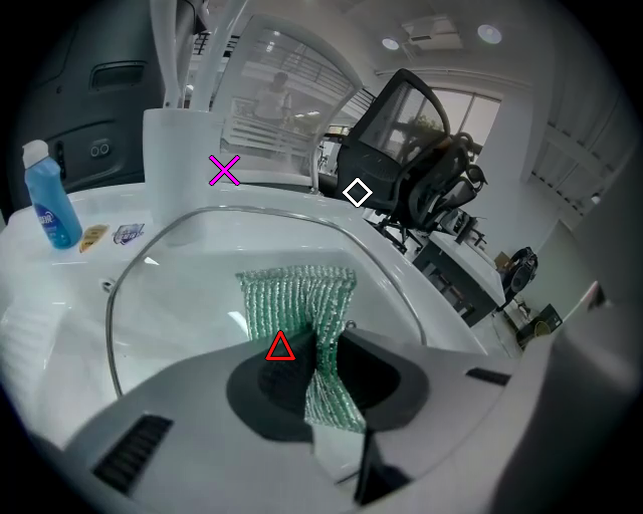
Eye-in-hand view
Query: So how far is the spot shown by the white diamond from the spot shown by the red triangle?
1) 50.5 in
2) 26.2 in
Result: 2)
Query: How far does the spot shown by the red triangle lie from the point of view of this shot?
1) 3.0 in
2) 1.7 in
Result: 1)
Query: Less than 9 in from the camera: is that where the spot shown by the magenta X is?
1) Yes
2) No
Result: 2)
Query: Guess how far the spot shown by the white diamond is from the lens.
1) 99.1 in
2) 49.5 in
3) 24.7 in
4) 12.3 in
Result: 3)
